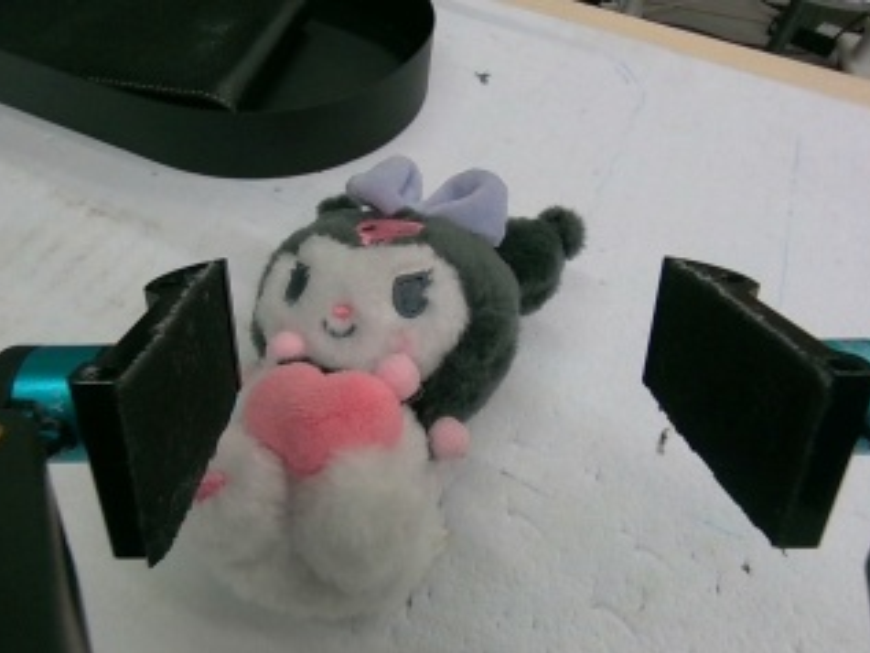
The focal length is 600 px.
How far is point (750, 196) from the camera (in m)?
0.241
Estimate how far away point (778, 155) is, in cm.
26.0
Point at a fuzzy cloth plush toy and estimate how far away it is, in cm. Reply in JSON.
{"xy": [363, 399], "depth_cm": 11.8}
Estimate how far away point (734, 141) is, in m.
0.265
